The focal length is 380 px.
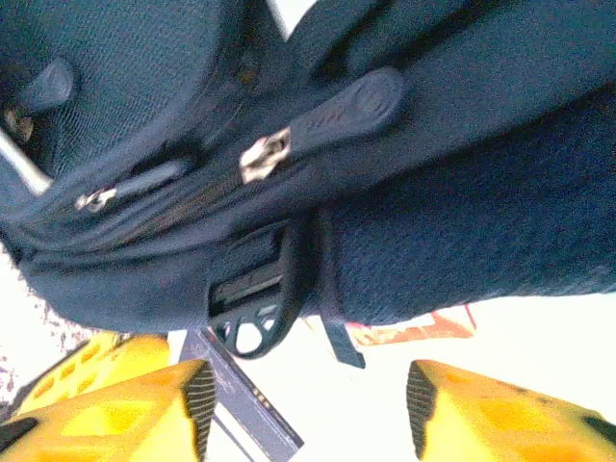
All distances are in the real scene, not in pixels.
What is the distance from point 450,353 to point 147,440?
181 mm

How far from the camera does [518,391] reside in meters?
0.072

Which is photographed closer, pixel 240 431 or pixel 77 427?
pixel 77 427

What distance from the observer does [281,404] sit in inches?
15.03

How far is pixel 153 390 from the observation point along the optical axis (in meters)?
0.074

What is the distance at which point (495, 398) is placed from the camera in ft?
0.230

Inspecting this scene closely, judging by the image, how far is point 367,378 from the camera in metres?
0.268

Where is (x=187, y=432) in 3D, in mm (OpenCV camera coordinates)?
(-27, 44, 83)

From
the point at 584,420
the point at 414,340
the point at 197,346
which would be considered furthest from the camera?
the point at 197,346

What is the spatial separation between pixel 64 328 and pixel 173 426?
0.758 metres

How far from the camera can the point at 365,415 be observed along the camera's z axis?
28.8 cm

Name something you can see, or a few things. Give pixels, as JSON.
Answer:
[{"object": "black buckle", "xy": [253, 300]}]

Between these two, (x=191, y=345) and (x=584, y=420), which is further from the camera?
(x=191, y=345)

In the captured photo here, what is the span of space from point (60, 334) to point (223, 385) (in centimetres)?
43.2

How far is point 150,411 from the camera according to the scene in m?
0.067

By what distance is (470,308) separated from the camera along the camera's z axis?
0.184 metres

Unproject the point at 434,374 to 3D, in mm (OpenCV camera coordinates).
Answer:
(27, 30, 81)

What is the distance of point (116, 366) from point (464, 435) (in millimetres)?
135
